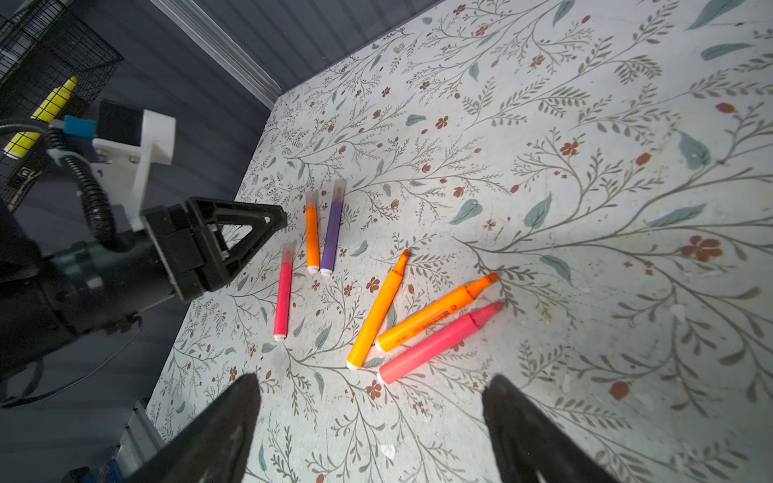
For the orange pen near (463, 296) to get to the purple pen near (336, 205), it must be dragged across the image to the left.
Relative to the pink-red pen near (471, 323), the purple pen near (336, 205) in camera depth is farther.
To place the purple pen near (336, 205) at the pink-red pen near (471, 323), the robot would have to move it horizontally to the right in the image.
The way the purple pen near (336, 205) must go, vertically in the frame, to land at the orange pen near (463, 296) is down.
